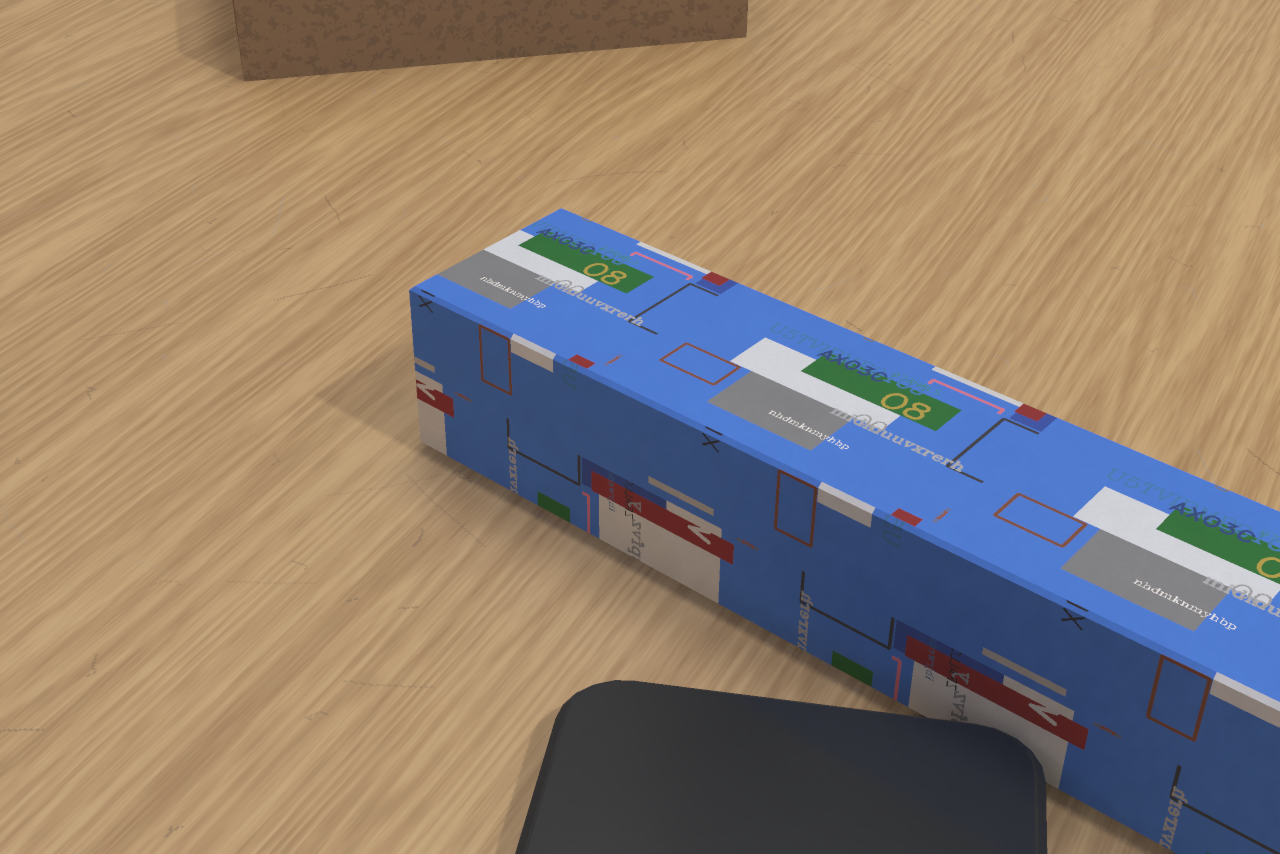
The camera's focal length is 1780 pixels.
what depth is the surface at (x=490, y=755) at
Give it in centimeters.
about 28.3 cm
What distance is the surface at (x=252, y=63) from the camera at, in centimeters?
about 48.9 cm
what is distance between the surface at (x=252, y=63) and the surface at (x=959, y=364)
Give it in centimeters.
about 22.4 cm
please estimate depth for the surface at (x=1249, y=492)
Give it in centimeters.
about 34.2 cm
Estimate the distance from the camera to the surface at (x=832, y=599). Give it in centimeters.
about 29.3 cm
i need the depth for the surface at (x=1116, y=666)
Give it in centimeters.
about 25.9 cm
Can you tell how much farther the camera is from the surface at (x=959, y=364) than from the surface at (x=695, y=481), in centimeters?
about 7.6 cm
